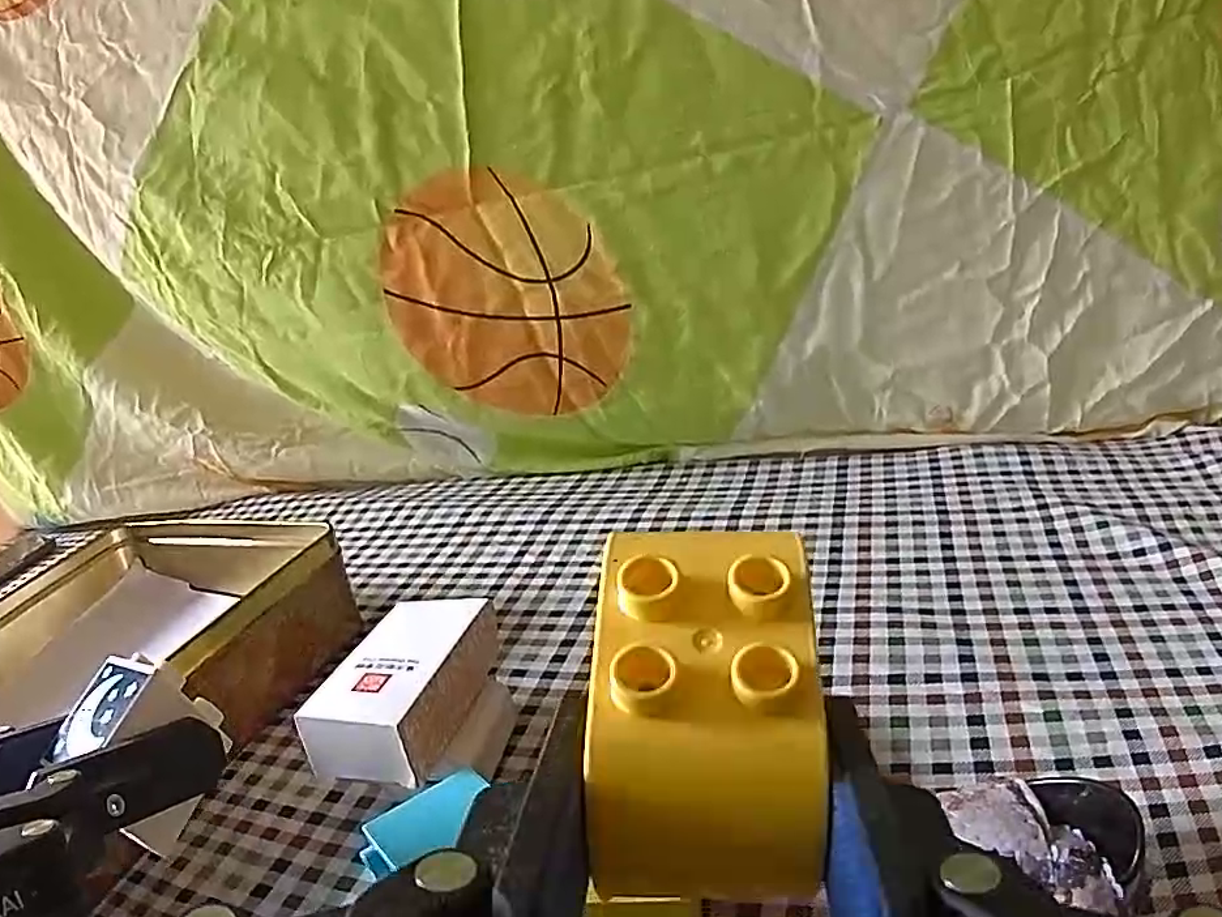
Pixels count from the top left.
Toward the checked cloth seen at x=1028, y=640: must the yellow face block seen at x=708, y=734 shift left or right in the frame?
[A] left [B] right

[B] right

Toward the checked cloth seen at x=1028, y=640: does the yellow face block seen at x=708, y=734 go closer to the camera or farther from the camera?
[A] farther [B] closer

[A] farther

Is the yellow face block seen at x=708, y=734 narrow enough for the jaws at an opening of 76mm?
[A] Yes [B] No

[A] Yes

